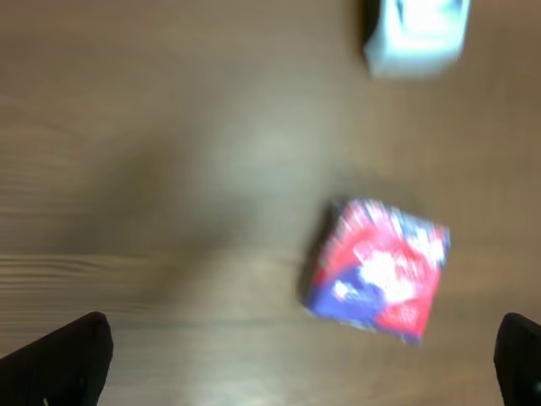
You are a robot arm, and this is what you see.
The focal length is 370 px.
> Check which of the point at (207, 47) and the point at (490, 359) is farther from the camera.
The point at (490, 359) is further away.
> What distance separates the point at (389, 248) from the camera? No need to be exact.
Somewhere near 0.36 meters.
> Could you estimate how far the point at (67, 316) is from the camera? No need to be exact.
Roughly 0.38 meters from the viewpoint.
> So how far away from us is the point at (357, 29) in this picture? No need to be exact.
Roughly 0.40 meters.
